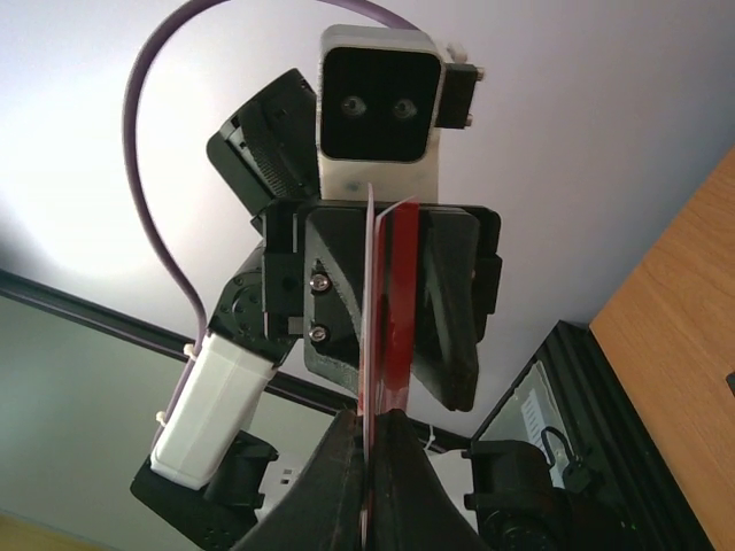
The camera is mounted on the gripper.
Estimate the camera's range to the point at x=47, y=424. [centimeters] Reply in plain English. Answer: Approximately 78.6 cm.
What is the distance between the camera and the point at x=249, y=497? [centimeters] Reply in plain English. Answer: About 40.0 cm.
How much further away from here is the point at x=512, y=296 than the point at x=407, y=447? [centimeters] Reply in plain English. Answer: Looks like 58.1 cm.
Depth to the point at x=732, y=203, please. [centimeters] Reply in plain English. Answer: 42.3 cm, roughly.
Estimate the camera's range to the point at x=711, y=17. [centimeters] Reply in plain English. Answer: Looks like 46.2 cm.
camera to the point at x=526, y=411 distance pls
[centimeters] Reply in plain English. Answer: It's roughly 64.2 cm from the lens.
